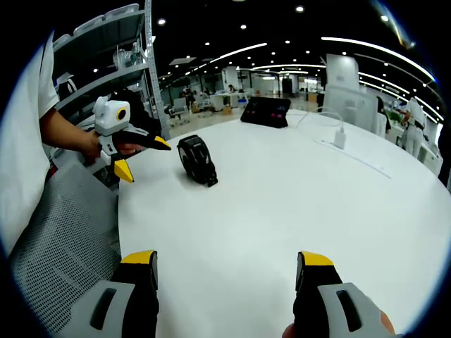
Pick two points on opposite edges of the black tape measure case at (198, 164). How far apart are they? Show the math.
True size: about 10.1 cm
Edge pixels: (188, 137), (205, 183)
Size in the image = sqrt((205 - 188)^2 + (183 - 137)^2) = 49 px
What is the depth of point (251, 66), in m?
4.84
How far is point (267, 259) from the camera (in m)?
0.15
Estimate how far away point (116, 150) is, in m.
0.21
